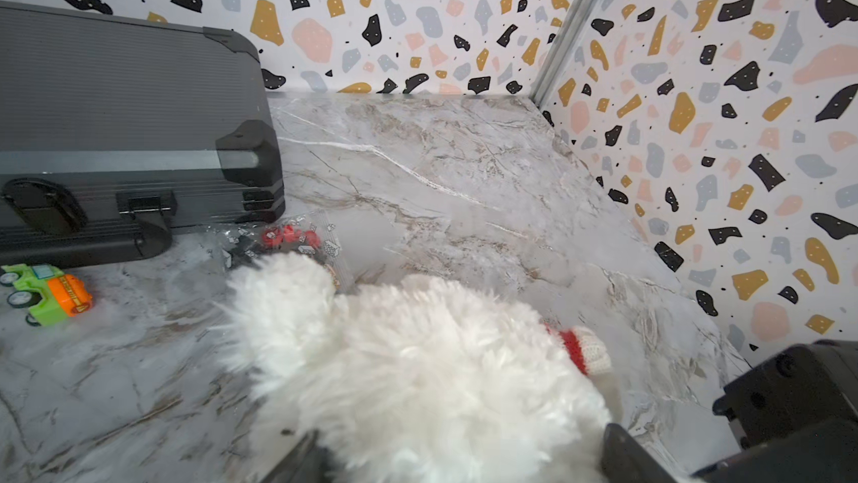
[request] Left or right: which way must the jaws travel to line up with the green-and-orange toy truck seen at (61,296)?
1: right 2: left
[reply] 2
[request] Along the approach axis only, how far from the fingertips to the green-and-orange toy truck seen at (61,296)?
1: 16.7 centimeters 2: 8.7 centimeters
[reply] 1
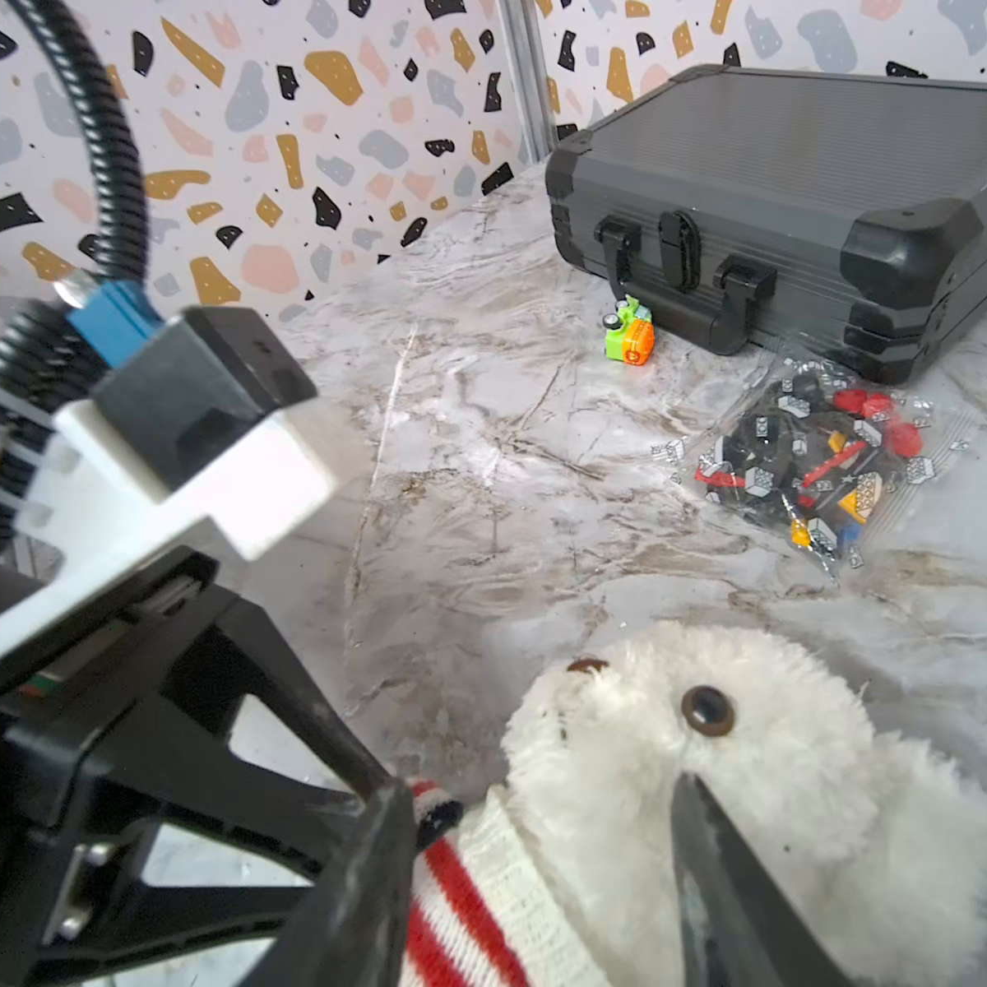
[request] Left or right: which way must the jaws travel to line up with the grey case seen at (814,210)?
1: right 2: left
[reply] 1
[request] Along the approach axis only, how far from the fingertips to the grey case seen at (814,210)?
1: 29.1 centimeters 2: 44.6 centimeters
[reply] 1
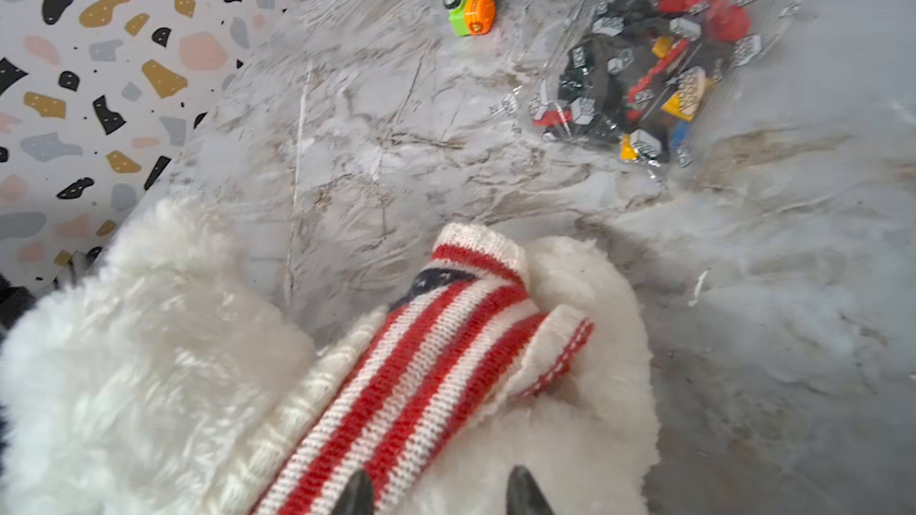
[request] Left or right: which way must the jaws travel to line up with the red-and-white striped knitted garment seen at (469,348)?
1: left 2: right
[reply] 2
[request] Along the approach axis only, how far from the fingertips to the red-and-white striped knitted garment seen at (469,348)?
1: 2.9 centimeters 2: 5.1 centimeters
[reply] 2
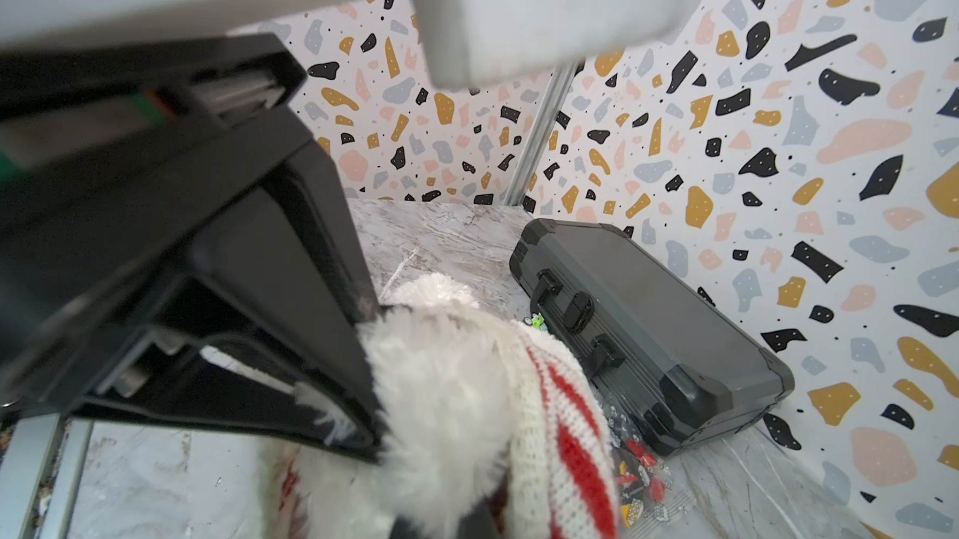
[request] Left or right: which way must the jaws travel to line up with the grey case seen at (670,361)?
1: right 2: left
[reply] 1
[request] Along the approach axis only, how far from the fingertips to the grey case seen at (670,361)?
1: 6.9 centimeters 2: 23.3 centimeters 3: 12.7 centimeters 4: 42.8 centimeters
[reply] 2
